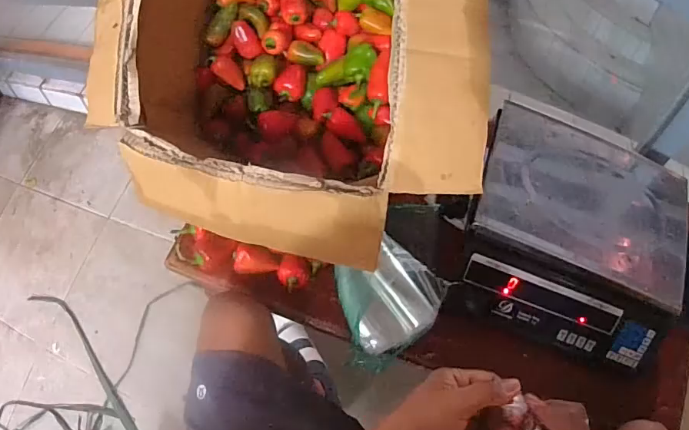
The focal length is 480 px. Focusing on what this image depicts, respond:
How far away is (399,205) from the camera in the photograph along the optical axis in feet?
2.354

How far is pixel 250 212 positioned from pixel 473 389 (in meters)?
0.283

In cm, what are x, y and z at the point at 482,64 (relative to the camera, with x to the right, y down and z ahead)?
(13.9, -14.9, 44.0)

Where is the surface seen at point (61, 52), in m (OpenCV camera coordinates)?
(-0.886, -0.538, 1.251)

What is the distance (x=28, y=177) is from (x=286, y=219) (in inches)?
50.51

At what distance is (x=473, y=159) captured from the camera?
0.459 meters

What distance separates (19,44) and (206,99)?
1137mm

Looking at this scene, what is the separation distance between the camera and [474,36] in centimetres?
43.3

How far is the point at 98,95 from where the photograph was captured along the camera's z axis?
0.510 metres

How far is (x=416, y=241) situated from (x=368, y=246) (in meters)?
0.229

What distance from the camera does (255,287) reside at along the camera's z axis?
2.136ft

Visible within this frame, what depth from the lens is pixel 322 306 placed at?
64.0cm

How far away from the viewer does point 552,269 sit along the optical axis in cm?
58.6

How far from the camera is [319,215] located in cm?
46.2

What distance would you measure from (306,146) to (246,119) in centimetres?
9.3

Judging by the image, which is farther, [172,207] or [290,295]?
[290,295]

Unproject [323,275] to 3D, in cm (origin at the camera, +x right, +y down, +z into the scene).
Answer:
(-2.9, 8.4, 65.4)

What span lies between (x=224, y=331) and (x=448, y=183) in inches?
12.48

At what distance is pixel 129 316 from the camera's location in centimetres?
107.1
